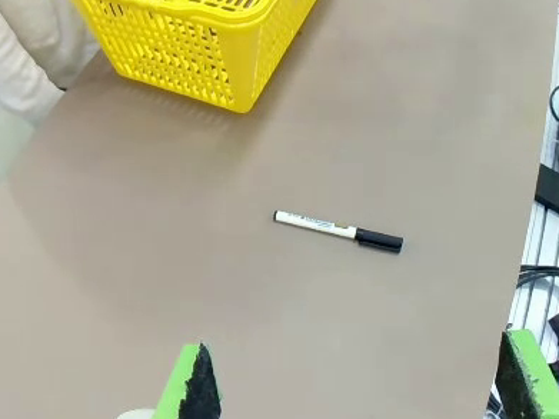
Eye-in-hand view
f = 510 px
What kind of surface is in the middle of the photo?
A plain, smooth brownish-grey surface

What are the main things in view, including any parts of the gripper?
A marker, a yellow basket, green-and-black gripper fingers, and some dark cables

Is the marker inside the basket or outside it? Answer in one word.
Outside

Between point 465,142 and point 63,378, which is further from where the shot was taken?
point 465,142

